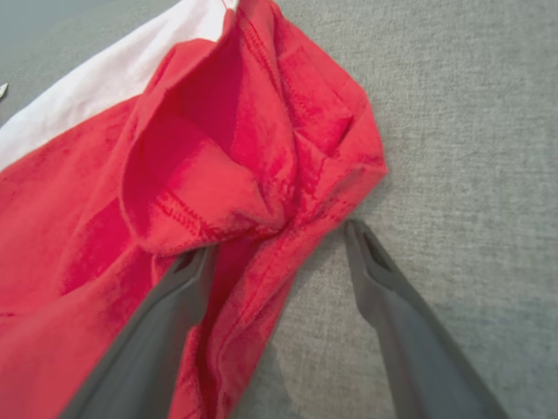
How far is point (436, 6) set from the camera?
0.436ft

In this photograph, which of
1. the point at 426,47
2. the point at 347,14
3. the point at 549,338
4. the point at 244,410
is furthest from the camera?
the point at 347,14

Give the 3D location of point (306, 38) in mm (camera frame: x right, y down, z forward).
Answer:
(12, -77, 142)

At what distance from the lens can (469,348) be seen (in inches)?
3.47

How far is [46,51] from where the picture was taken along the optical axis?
0.859 ft

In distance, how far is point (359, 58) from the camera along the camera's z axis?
0.443 feet

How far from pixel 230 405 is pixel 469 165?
0.110 m

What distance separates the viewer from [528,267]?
0.090m

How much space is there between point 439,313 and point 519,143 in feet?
0.197

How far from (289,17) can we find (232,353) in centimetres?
15.9

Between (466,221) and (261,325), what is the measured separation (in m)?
0.072

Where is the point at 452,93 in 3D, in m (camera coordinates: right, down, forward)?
(0.063, -0.042, 0.115)

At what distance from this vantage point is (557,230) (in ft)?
0.295

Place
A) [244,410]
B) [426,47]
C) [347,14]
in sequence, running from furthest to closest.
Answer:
[347,14] > [426,47] > [244,410]

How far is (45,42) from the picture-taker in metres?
0.272

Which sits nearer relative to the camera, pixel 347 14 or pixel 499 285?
pixel 499 285

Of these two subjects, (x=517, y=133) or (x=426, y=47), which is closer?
(x=517, y=133)

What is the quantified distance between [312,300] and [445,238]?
0.046m

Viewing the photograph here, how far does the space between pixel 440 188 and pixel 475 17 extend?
0.253 feet

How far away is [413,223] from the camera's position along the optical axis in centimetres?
10.4

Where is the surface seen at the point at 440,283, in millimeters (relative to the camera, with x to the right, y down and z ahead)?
(48, 22, 95)

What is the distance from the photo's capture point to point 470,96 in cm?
11.2

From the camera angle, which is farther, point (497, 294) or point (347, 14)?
point (347, 14)
